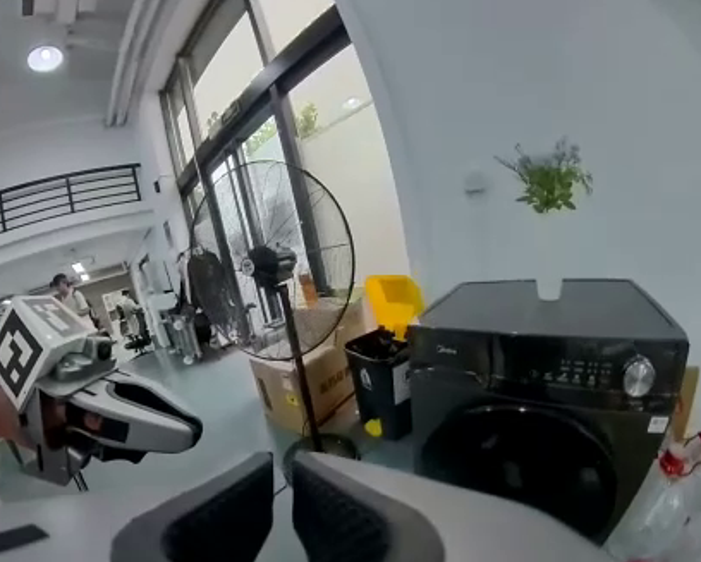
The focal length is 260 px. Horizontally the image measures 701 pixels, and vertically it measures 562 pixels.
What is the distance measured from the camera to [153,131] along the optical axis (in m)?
3.16

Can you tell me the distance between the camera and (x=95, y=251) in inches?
125.13

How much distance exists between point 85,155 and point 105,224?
1.32 meters

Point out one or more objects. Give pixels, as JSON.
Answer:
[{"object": "shiny metal knob", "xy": [640, 377]}]

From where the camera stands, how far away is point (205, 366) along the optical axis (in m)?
2.52

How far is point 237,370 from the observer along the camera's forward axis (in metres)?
2.33

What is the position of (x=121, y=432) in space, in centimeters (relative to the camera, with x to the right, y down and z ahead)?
(-16.4, 10.7, 12.1)

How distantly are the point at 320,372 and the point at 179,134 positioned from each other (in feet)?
13.74

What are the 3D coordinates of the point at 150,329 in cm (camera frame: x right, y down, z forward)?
(-318.9, 68.4, 333.4)

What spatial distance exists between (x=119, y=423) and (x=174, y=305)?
3596 millimetres

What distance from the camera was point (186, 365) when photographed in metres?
2.62

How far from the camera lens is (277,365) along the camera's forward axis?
1.37m

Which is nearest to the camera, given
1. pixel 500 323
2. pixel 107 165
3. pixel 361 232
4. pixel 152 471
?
pixel 500 323

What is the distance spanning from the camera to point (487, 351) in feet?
1.70

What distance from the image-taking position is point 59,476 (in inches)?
3.53

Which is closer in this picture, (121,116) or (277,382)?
(277,382)

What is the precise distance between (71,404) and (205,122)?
3.93 meters

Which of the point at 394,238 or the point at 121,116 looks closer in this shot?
the point at 394,238
